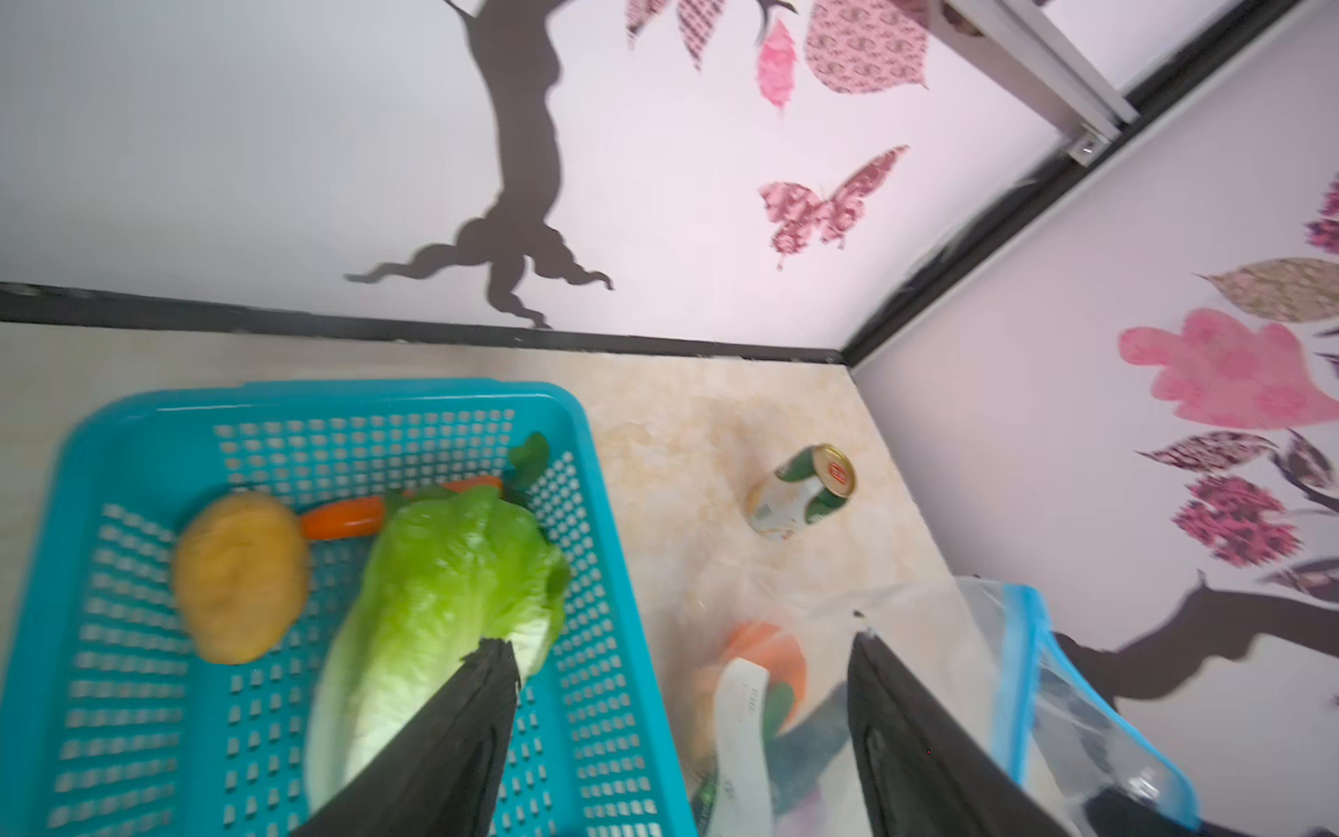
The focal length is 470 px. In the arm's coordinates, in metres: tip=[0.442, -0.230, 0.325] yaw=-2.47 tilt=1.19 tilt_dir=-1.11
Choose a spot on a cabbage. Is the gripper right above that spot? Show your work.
Cabbage: pixel (467, 577)
Where the gripper would land: (459, 761)
Gap right in the image ≈ -0.029 m
Gap up in the image ≈ 0.078 m
Image right, in the arm's axes = (cos(yaw), sin(yaw)) = (cos(-2.47), sin(-2.47)) = (-0.783, -0.622)
Image up, in the arm's axes = (-sin(yaw), cos(yaw)) = (0.622, -0.783)
Move = gap right × image right + gap up × image up = -0.029 × (-0.783, -0.622) + 0.078 × (0.622, -0.783) = (0.071, -0.043) m
Goal = tip + move = (0.442, -0.230) + (0.071, -0.043) = (0.513, -0.273) m
Distance to move = √(0.071² + (-0.043)²) = 0.083 m
Lined up (within 0.02 m)? 0.083 ≥ 0.02, so no
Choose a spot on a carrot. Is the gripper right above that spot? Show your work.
Carrot: pixel (346, 518)
Where the gripper would land: (459, 761)
Gap right in the image ≈ -0.111 m
Gap up in the image ≈ 0.126 m
Image right, in the arm's axes = (cos(yaw), sin(yaw)) = (cos(-2.47), sin(-2.47)) = (-0.783, -0.622)
Image up, in the arm's axes = (-sin(yaw), cos(yaw)) = (0.622, -0.783)
Move = gap right × image right + gap up × image up = -0.111 × (-0.783, -0.622) + 0.126 × (0.622, -0.783) = (0.165, -0.030) m
Goal = tip + move = (0.442, -0.230) + (0.165, -0.030) = (0.607, -0.260) m
Distance to move = √(0.165² + (-0.030)²) = 0.168 m
Lined up (within 0.02 m)? 0.168 ≥ 0.02, so no
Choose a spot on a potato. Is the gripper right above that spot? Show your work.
Potato: pixel (239, 562)
Where the gripper would land: (459, 761)
Gap right in the image ≈ -0.144 m
Gap up in the image ≈ 0.079 m
Image right, in the arm's axes = (cos(yaw), sin(yaw)) = (cos(-2.47), sin(-2.47)) = (-0.783, -0.622)
Image up, in the arm's axes = (-sin(yaw), cos(yaw)) = (0.622, -0.783)
Move = gap right × image right + gap up × image up = -0.144 × (-0.783, -0.622) + 0.079 × (0.622, -0.783) = (0.162, 0.028) m
Goal = tip + move = (0.442, -0.230) + (0.162, 0.028) = (0.604, -0.202) m
Distance to move = √(0.162² + 0.028²) = 0.164 m
Lined up (within 0.02 m)? 0.164 ≥ 0.02, so no
